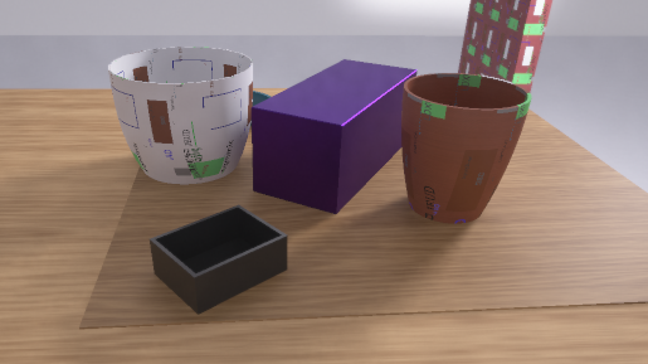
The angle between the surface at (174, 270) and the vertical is 1°.
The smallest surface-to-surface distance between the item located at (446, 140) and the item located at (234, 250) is 13.2 cm.
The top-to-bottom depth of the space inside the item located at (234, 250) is 2.7 cm.
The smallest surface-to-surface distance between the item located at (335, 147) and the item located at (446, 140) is 2.9 cm.
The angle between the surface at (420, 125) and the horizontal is 86°.
